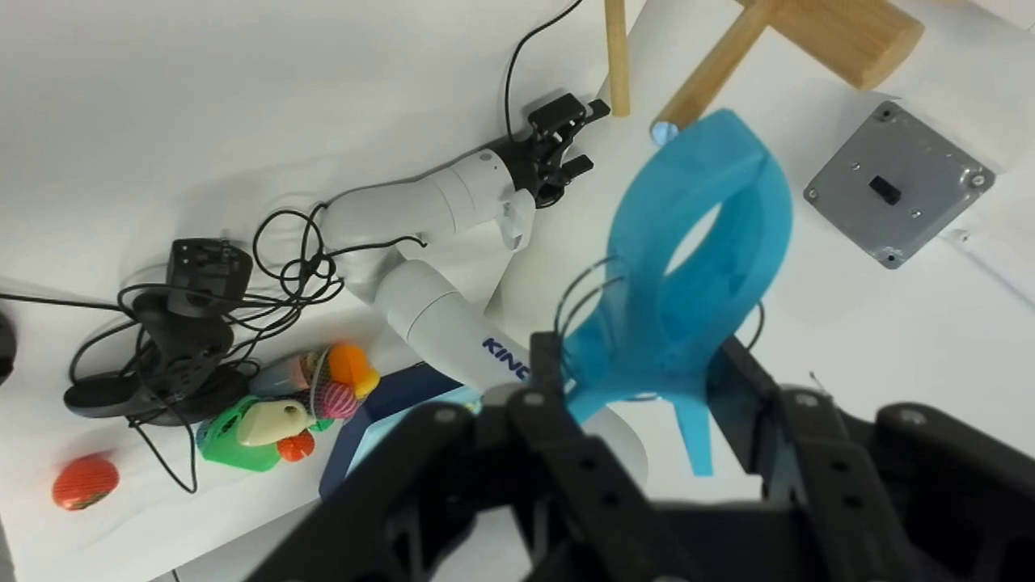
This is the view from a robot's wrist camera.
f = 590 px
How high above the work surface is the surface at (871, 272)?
It's 382 mm up.
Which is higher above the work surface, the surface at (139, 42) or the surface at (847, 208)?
The surface at (847, 208) is higher.
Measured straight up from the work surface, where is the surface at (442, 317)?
Its height is 174 mm.
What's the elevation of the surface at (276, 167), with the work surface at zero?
Its height is 0 mm.
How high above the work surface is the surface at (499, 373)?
It's 253 mm up.
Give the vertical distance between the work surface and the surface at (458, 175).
It's 29 mm up.
